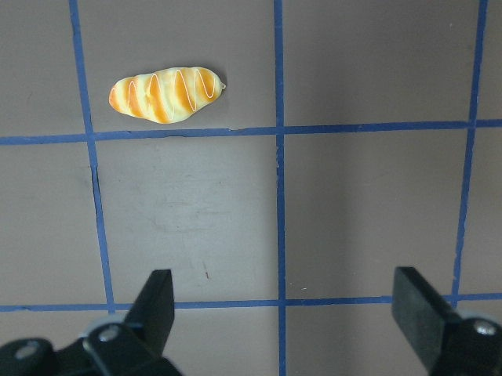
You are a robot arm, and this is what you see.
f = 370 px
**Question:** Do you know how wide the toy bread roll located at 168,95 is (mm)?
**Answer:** approximately 59 mm

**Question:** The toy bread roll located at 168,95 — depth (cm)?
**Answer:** approximately 41.6 cm

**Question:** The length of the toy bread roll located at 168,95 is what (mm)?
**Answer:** approximately 133 mm

